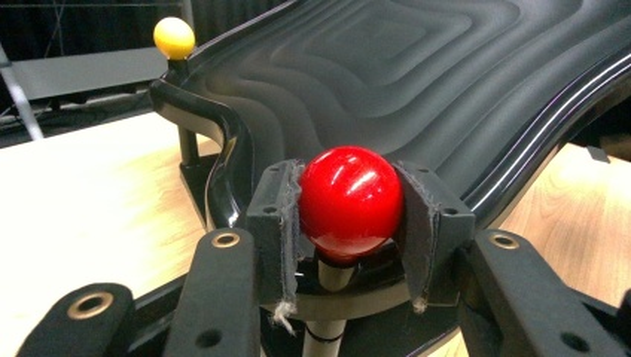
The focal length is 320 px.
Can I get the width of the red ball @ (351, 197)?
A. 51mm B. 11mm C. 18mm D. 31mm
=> D
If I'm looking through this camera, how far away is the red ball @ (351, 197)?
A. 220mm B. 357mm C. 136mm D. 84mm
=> D
